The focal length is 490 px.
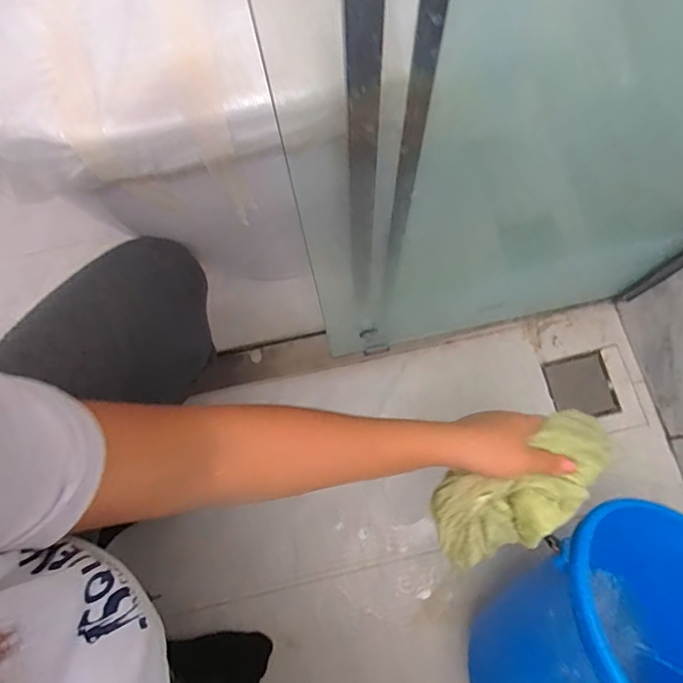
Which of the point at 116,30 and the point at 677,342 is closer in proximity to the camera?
the point at 116,30

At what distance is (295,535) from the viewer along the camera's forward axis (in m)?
0.711

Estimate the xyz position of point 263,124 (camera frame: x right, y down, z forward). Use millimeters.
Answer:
(-54, -151, 344)

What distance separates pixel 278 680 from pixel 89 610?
1.671ft

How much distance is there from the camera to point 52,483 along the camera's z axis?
0.736ft

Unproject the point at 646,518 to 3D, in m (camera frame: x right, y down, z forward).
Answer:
(0.354, 0.205, 0.572)

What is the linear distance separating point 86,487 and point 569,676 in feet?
1.408

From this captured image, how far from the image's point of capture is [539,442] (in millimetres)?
444

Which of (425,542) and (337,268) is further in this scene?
(425,542)

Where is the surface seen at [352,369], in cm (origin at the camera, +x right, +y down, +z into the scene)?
(1.8, 4.3, 76.2)

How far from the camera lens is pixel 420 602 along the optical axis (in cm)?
67.3

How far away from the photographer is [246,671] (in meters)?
0.643

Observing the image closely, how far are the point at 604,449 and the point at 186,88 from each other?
1.464 feet

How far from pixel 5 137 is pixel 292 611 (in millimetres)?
630

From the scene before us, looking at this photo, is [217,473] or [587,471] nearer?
[217,473]

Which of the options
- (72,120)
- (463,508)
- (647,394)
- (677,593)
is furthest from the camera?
(647,394)

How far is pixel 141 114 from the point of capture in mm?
327

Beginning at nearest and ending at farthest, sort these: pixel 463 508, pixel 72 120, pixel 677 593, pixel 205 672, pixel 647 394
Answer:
pixel 72 120
pixel 463 508
pixel 677 593
pixel 205 672
pixel 647 394

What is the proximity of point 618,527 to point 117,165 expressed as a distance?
0.643 meters

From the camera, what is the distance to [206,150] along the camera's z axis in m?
0.350

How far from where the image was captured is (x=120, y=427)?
0.302m

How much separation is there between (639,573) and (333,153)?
0.571 meters

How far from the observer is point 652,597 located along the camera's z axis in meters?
0.552
